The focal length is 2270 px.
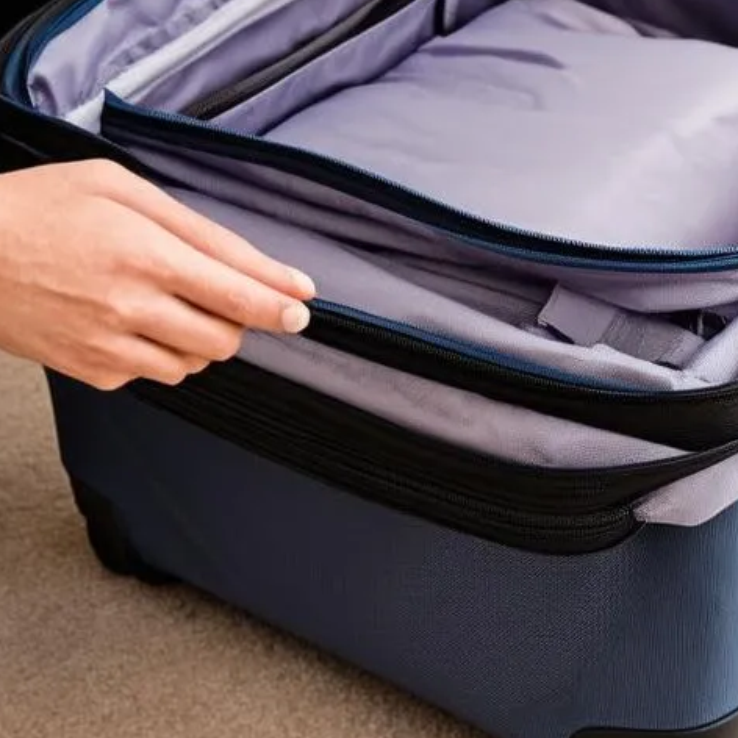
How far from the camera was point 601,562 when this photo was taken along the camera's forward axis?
109 centimetres

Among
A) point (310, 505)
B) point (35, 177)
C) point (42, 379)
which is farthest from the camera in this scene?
point (42, 379)

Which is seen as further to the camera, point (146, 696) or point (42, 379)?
point (42, 379)

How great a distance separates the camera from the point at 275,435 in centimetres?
115

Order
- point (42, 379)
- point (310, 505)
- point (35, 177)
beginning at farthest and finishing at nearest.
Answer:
point (42, 379) > point (310, 505) > point (35, 177)

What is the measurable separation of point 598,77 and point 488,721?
0.37 metres

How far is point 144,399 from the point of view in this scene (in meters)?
1.23

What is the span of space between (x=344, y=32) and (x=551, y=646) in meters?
0.43

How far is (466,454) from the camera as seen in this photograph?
1.07 meters

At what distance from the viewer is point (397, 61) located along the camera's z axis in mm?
1433

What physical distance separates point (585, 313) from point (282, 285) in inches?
6.5

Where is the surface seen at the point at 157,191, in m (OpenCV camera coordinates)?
(-0.09, -0.08, 1.02)

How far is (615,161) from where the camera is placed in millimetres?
1201

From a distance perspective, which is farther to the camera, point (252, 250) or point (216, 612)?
point (216, 612)

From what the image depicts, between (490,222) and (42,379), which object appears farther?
(42,379)

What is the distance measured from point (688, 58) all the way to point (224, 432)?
0.35 m

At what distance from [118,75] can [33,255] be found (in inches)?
11.2

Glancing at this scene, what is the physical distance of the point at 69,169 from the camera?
1013mm

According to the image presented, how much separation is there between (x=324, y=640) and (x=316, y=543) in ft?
0.29

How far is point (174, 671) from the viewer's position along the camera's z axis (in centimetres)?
136

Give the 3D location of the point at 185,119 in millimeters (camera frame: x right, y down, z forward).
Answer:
(-94, -128, 1162)

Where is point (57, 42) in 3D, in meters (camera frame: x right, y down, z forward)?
(-0.17, -0.18, 1.23)

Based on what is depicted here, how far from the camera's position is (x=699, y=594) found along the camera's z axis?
1.08m
